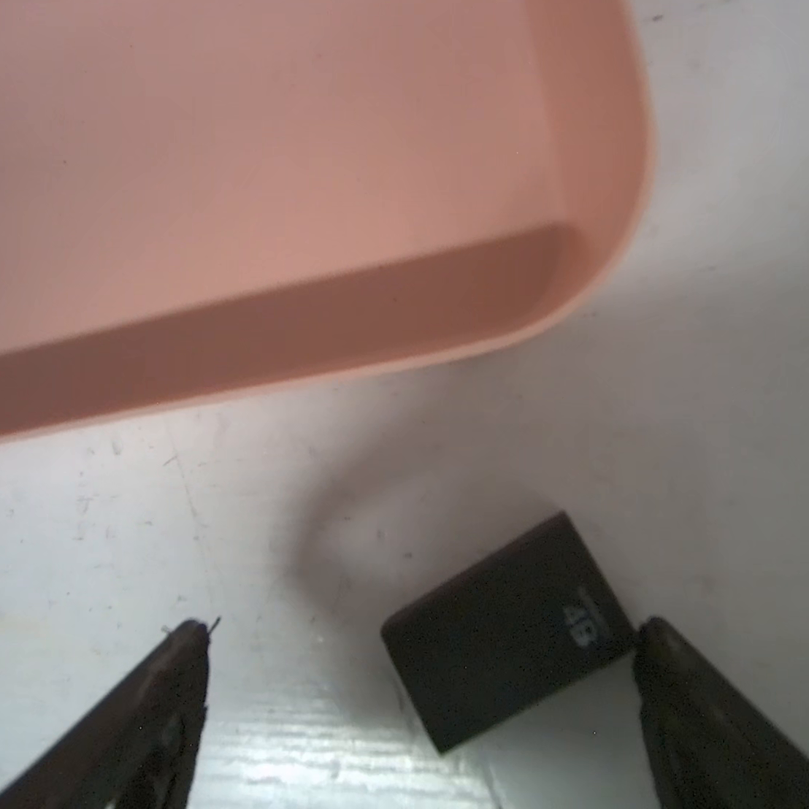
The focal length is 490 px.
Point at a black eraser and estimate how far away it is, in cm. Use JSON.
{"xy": [525, 621], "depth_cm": 9.6}
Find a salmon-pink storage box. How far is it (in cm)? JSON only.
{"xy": [92, 183], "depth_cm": 13.4}
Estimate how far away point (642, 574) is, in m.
0.100
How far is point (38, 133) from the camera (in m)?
0.140
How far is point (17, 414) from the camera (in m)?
0.133
